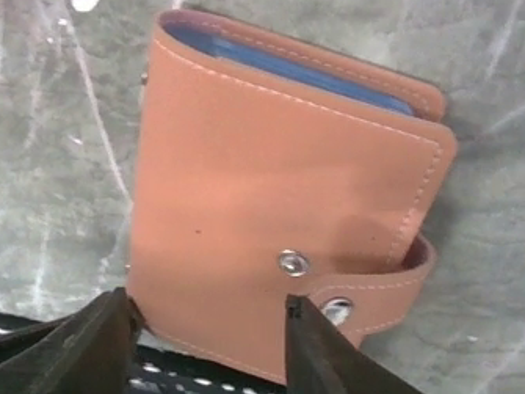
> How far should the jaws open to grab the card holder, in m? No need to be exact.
0.08 m
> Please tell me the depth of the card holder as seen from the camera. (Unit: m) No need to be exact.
0.16 m
